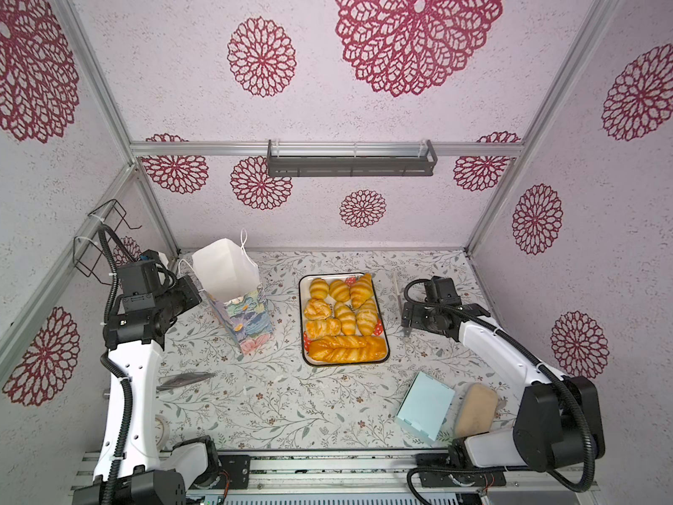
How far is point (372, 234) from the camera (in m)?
1.243
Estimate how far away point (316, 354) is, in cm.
92.4
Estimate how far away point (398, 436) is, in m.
0.815
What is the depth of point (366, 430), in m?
0.823
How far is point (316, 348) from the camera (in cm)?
93.7
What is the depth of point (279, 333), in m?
1.008
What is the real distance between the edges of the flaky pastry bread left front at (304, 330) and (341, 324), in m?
0.116
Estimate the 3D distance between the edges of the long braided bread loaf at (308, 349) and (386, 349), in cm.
23.4
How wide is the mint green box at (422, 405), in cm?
11.0
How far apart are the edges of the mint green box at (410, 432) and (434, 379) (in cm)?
16.1
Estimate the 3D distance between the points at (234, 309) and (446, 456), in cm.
64.0
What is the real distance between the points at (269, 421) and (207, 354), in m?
0.282
